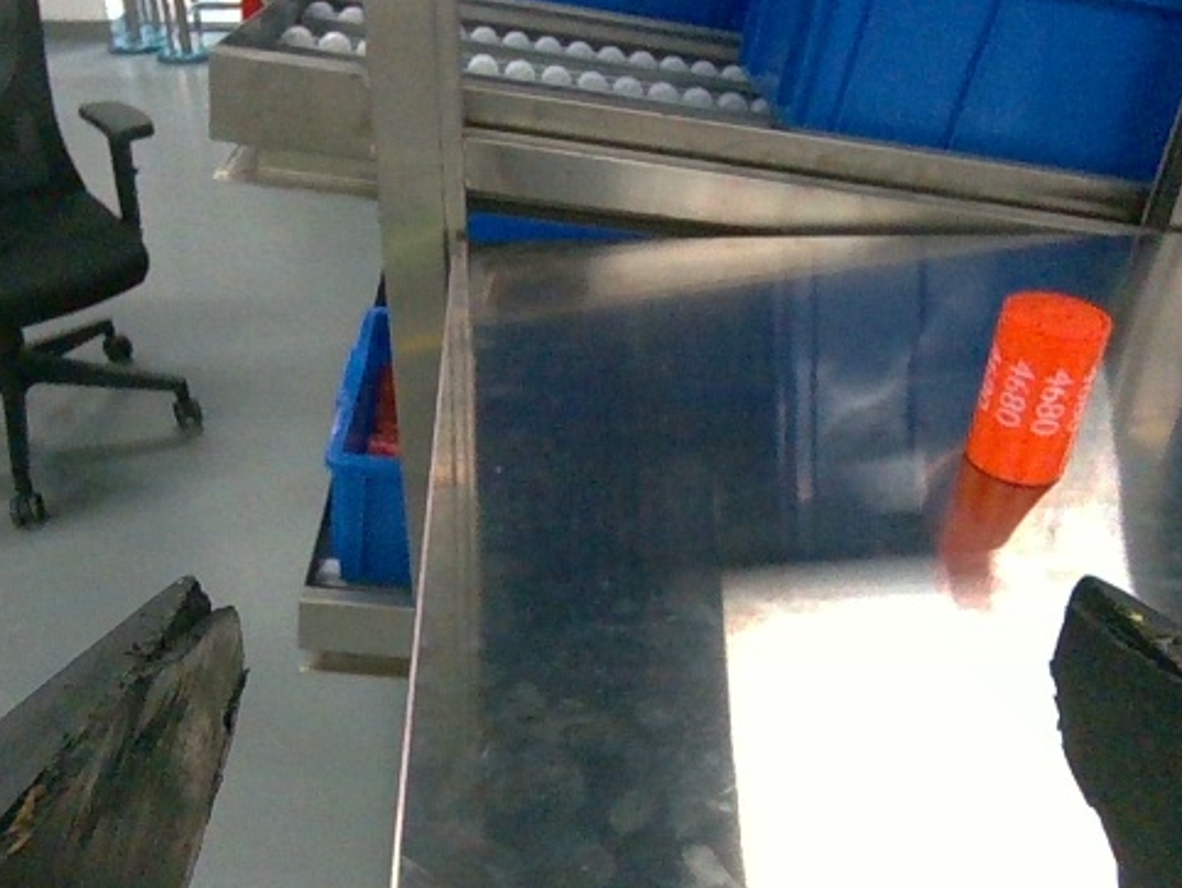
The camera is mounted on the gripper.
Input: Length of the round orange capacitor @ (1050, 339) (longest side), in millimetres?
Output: ~92 mm
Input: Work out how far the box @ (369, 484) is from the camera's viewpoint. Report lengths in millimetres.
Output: ~1012 mm
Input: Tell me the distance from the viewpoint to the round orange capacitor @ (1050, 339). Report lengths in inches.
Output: ~17 in
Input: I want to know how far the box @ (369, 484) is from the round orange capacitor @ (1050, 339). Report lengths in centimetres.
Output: ~71 cm
